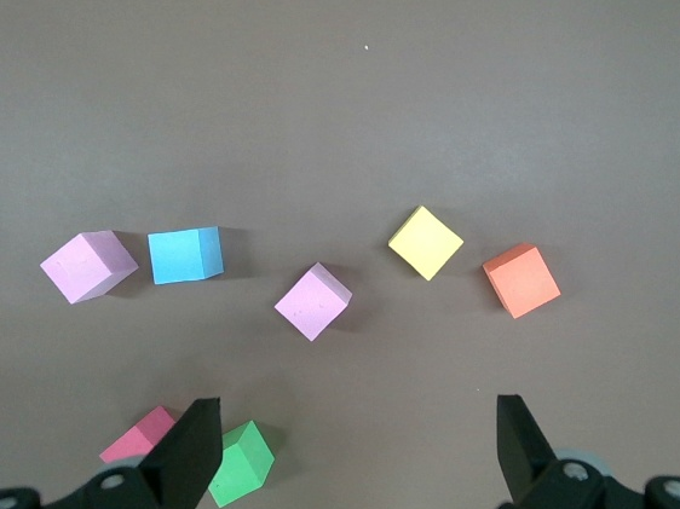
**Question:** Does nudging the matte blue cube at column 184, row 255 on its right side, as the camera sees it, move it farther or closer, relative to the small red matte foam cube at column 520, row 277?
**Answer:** farther

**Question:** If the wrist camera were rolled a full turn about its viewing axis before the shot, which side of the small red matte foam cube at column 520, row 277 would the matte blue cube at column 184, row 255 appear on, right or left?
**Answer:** left

